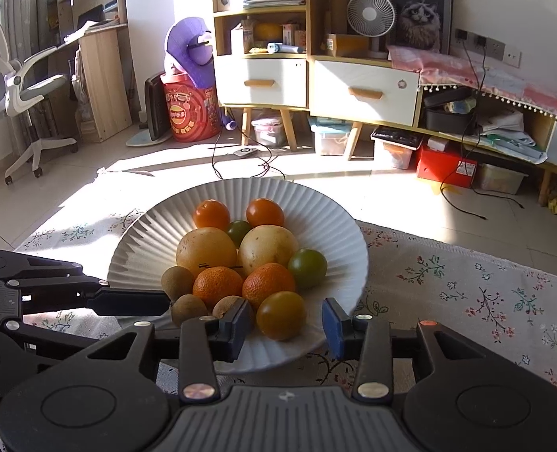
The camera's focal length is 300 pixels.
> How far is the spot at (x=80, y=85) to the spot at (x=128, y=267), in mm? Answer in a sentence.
The straight-line distance between the spot at (x=80, y=85) and the spot at (x=128, y=267) is 1627 mm.
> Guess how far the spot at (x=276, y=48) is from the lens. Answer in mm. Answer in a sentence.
The spot at (x=276, y=48) has a depth from the camera of 918 mm.
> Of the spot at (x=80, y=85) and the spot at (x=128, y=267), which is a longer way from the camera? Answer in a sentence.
Of the spot at (x=80, y=85) and the spot at (x=128, y=267), the more distant from the viewpoint is the spot at (x=80, y=85).
